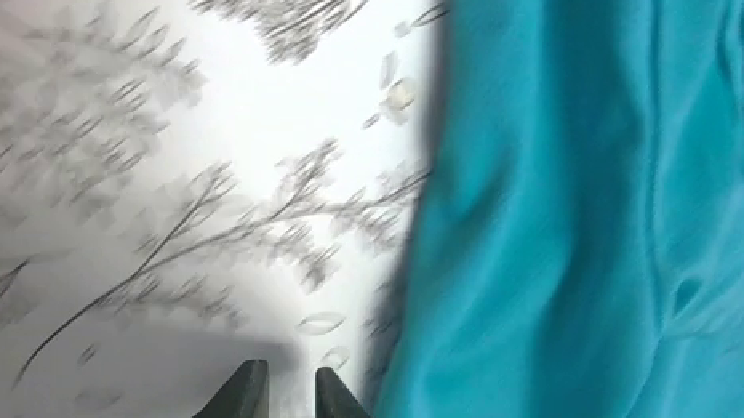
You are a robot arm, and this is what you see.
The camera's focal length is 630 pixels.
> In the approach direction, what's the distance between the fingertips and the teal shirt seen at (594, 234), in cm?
3.2cm in the pointing direction.
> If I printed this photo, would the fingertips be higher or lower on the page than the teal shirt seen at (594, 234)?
In the photo, the fingertips appear lower than the teal shirt seen at (594, 234).
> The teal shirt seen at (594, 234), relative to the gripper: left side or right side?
Right, that's it.
